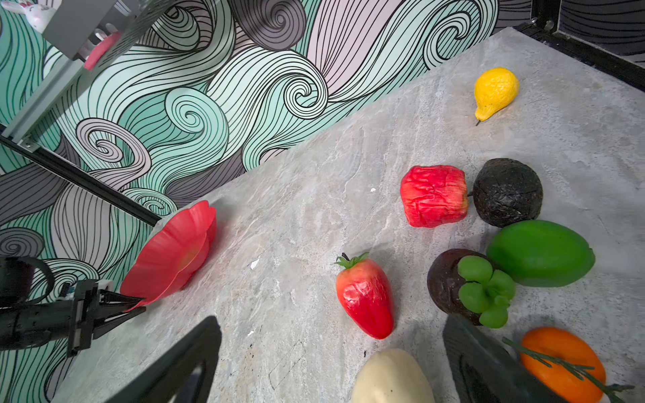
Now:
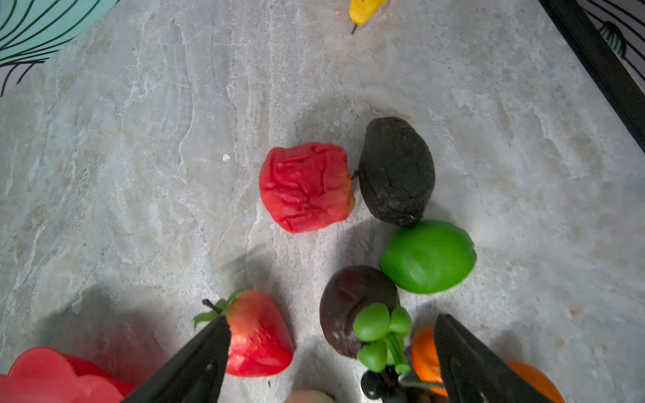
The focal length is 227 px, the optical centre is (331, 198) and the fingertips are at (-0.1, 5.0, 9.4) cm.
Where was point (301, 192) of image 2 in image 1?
[429, 184]
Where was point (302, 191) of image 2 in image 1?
[430, 184]
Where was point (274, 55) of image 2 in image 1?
[418, 138]
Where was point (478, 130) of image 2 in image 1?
[597, 177]
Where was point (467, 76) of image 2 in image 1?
[581, 143]
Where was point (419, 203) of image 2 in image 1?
[526, 201]
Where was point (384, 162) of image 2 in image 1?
[494, 172]
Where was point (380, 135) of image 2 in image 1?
[493, 164]
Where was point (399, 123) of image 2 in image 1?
[509, 159]
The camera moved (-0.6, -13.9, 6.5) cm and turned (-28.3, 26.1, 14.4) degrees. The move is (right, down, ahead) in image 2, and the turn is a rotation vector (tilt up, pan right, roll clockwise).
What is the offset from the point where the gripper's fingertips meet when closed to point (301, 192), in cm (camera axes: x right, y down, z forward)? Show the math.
Same point in image 1: (429, 184)
Lens distortion: small
With the camera's turn undone = (429, 184) rotated by (28.3, -26.1, -14.4) degrees = (304, 49)
Shift in y = 49 - 192 = -143 px
Pixels from centre = 49 - 198 = -149 px
Depth = (focal length * move down - pixels from centre * move ahead) / shift = (227 * (-13.9) - (-149) * 6.5) / (-143) = (-3155.3 - (-968.5)) / (-143) = -2186.8 / (-143) = 15.3 cm
Right of the camera = (x - centre x) * depth / focal length = (301 - 331) * 15.3 / 227 = -2.0 cm
Down from the camera = (y - centre y) * depth / focal length = (192 - 198) * 15.3 / 227 = -0.4 cm
From the fingertips = (right, down, depth) - fingertips = (-2.0, -0.4, 15.3) - (-0.1, 5.0, 9.4) = (-1.9, -5.4, 5.9) cm
Between the fingers? no
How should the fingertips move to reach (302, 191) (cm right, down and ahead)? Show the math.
Same point in image 1: (430, 184)
Lens distortion: small
With the camera's turn undone = (430, 184) rotated by (28.3, -26.1, -14.4) degrees = (305, 49)
Shift in y = 49 - 191 = -142 px
Pixels from centre = 49 - 198 = -149 px
Depth = (focal length * move down - pixels from centre * move ahead) / shift = (227 * (-13.9) - (-149) * 6.5) / (-142) = (-3155.3 - (-968.5)) / (-142) = -2186.8 / (-142) = 15.4 cm
Right of the camera = (x - centre x) * depth / focal length = (302 - 331) * 15.4 / 227 = -2.0 cm
Down from the camera = (y - centre y) * depth / focal length = (191 - 198) * 15.4 / 227 = -0.5 cm
From the fingertips = (right, down, depth) - fingertips = (-2.0, -0.5, 15.4) - (-0.1, 5.0, 9.4) = (-1.9, -5.5, 6.0) cm
Between the fingers? no
